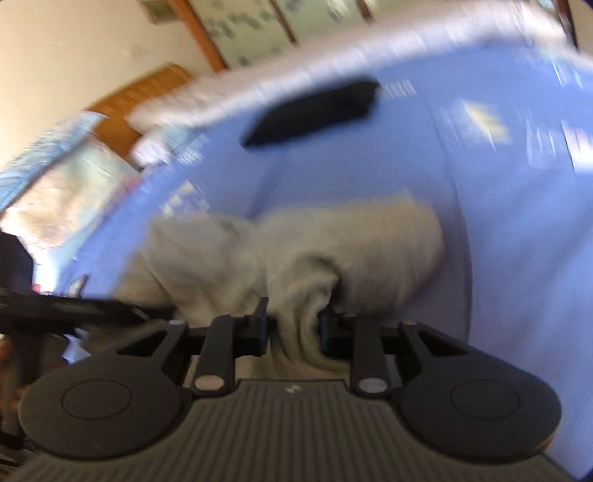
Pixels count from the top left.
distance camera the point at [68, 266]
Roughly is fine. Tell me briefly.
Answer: Roughly 63 cm from the viewpoint.
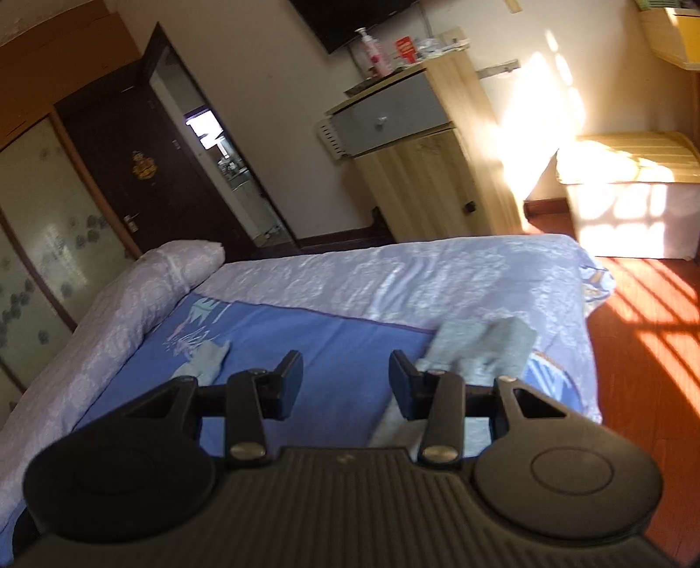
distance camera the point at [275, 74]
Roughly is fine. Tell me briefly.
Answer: Roughly 133 cm from the viewpoint.
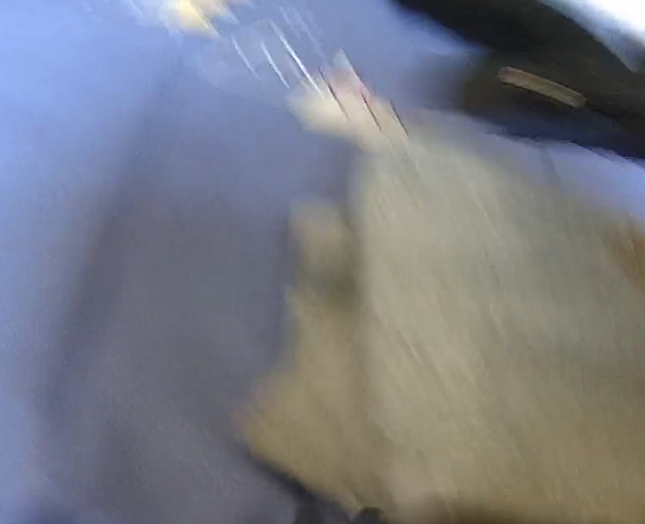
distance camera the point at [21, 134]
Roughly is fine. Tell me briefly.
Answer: Roughly 25 cm from the viewpoint.
